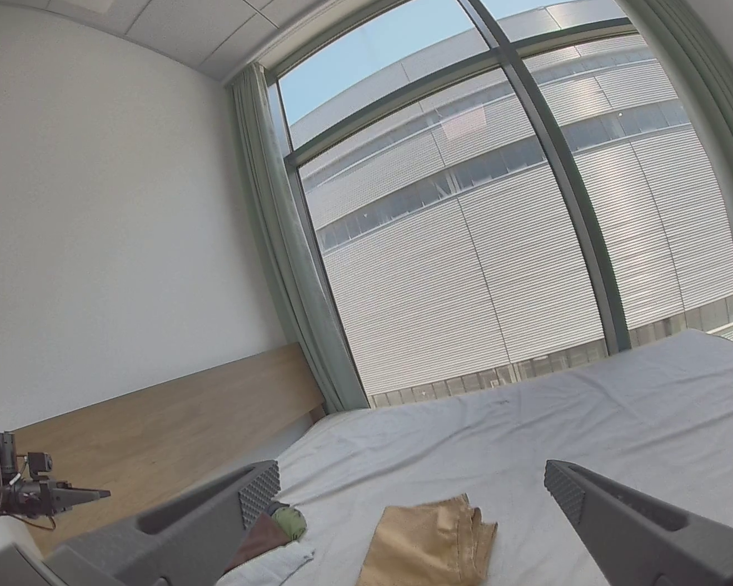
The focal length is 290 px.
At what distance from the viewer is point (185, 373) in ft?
3.642

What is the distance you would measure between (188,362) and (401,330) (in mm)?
1053

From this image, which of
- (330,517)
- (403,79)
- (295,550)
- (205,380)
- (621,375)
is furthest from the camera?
(403,79)

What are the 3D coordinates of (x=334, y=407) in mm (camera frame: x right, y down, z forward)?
(-196, 659, 1607)

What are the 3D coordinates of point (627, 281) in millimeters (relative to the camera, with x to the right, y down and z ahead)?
(1139, -75, 960)

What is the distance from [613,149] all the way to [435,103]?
3.206 ft

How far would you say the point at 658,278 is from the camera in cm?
88.4

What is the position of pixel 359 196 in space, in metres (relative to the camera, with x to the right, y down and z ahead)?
(-0.050, -0.567, 1.686)

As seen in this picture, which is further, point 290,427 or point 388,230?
point 388,230

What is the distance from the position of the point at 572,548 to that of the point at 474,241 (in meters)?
1.303

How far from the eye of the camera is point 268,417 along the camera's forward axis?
1.304 m

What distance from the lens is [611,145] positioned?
3.165ft

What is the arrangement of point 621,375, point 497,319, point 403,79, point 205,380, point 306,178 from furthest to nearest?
point 306,178 → point 403,79 → point 497,319 → point 205,380 → point 621,375

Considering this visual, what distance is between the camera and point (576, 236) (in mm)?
1139

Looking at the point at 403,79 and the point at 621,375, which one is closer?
the point at 621,375

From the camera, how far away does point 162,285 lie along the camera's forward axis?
3.827 ft

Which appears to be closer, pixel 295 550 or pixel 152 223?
pixel 295 550

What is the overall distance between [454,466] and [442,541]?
31.3 cm

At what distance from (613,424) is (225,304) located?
166.5 cm

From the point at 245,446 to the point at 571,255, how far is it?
173.0 centimetres

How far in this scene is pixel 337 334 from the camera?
1.598 metres

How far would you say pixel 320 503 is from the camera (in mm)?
718

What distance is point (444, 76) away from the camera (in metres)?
1.375
